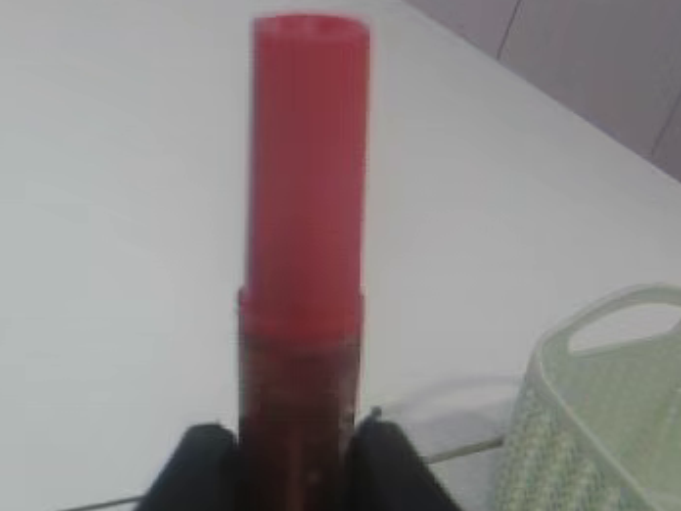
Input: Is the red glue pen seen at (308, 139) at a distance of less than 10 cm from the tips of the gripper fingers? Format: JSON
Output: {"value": true}
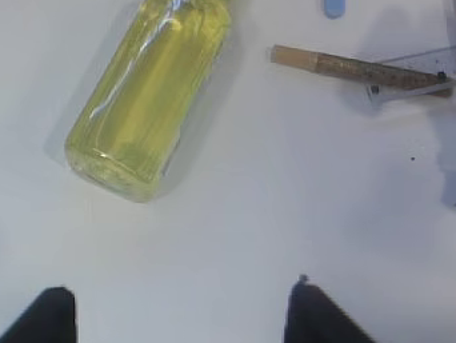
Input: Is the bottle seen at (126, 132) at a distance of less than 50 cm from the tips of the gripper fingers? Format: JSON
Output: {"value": true}
